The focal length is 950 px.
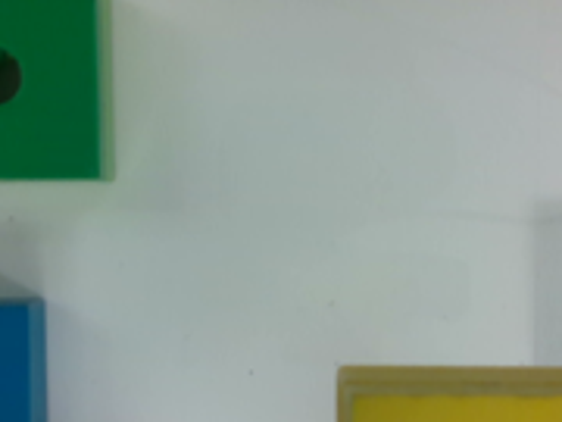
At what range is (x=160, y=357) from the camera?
12.35 inches

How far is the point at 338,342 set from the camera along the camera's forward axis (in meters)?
0.315

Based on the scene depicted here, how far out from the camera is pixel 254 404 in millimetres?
314

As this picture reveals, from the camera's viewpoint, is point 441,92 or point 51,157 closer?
point 51,157

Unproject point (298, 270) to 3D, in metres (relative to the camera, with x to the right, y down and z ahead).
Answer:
(0.006, 0.020, 0.314)

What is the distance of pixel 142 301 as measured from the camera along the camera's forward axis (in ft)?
1.027

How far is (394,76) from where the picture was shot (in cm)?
31.3

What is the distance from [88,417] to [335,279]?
0.093 metres

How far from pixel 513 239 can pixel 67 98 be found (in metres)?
0.149

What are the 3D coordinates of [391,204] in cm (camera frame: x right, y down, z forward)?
(3.6, -0.2, 31.4)

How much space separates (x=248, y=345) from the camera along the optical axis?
0.314 metres

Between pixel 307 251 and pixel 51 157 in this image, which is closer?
pixel 51 157

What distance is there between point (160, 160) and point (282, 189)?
1.60 inches

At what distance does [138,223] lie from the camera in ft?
1.025

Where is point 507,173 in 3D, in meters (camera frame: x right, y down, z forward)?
(0.074, -0.012, 0.315)

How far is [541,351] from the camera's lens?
1.038 feet

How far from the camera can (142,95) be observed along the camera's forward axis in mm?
311

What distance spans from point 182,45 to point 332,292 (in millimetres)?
93

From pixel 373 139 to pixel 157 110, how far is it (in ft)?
0.231

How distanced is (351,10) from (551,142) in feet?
0.255
